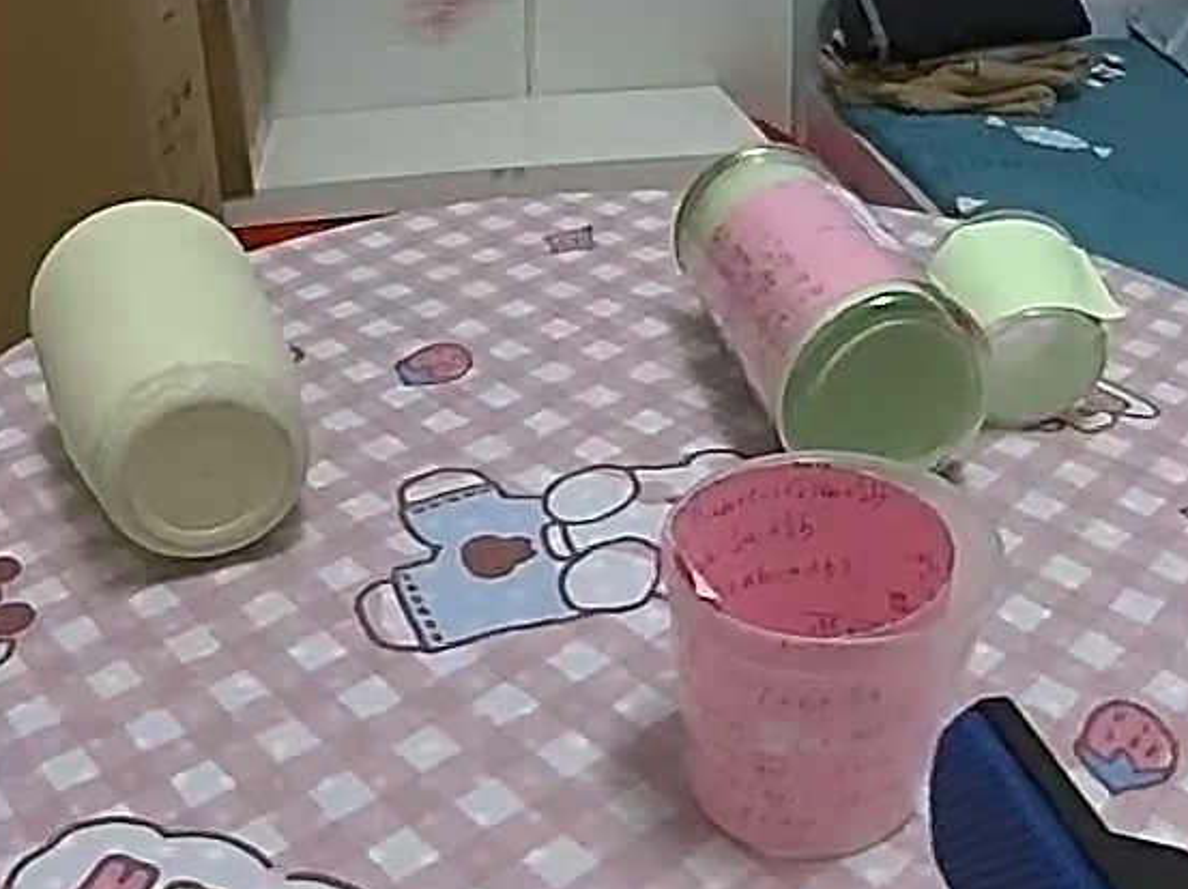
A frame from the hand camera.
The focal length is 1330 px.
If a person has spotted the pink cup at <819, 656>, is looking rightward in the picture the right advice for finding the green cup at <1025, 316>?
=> yes
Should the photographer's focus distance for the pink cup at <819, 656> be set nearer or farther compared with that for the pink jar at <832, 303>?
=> nearer
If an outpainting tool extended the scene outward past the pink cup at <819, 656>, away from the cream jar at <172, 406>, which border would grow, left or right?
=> right
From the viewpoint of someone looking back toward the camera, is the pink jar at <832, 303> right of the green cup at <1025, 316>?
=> yes
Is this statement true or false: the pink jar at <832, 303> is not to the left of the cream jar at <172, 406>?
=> true
